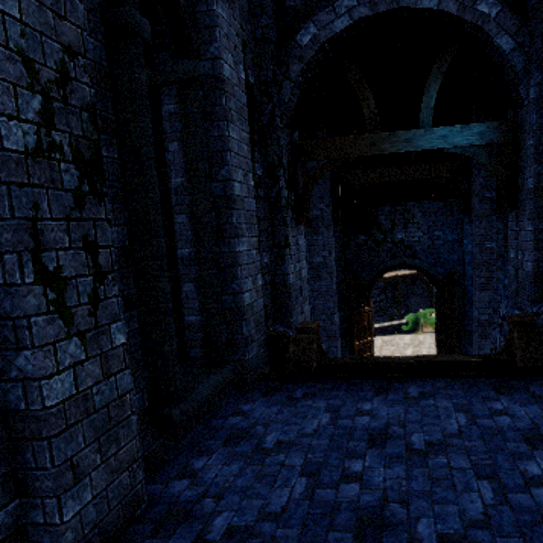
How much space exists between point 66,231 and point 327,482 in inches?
110

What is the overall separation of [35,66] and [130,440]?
261 centimetres

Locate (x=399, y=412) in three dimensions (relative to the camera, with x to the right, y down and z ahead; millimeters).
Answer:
(1477, 1632, 5345)

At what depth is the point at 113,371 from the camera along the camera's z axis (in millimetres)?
3646

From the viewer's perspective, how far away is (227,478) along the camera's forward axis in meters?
4.23

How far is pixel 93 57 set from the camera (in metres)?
4.27

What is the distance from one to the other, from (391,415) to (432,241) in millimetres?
13700

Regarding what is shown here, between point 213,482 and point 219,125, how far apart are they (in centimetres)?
438

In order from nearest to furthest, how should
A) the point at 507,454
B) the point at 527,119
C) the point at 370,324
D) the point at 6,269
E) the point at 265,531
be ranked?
the point at 6,269 < the point at 265,531 < the point at 507,454 < the point at 527,119 < the point at 370,324

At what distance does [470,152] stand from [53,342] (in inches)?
344

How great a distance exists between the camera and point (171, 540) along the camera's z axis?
3.40 metres

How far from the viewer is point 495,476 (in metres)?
3.75

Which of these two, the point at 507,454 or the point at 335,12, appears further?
the point at 335,12

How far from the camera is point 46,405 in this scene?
9.81 ft

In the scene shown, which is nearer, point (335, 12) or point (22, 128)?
point (22, 128)

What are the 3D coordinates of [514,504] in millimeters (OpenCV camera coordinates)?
(1819, 1739, 3341)

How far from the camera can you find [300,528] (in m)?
3.36

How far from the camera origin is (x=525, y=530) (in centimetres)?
303

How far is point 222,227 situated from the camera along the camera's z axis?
21.7ft

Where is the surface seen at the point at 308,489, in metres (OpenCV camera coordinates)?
(0.31, 1.82, 3.89)

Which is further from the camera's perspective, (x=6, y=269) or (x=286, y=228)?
(x=286, y=228)

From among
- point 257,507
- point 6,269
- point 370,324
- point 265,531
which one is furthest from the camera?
point 370,324

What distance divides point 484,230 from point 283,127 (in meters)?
7.92
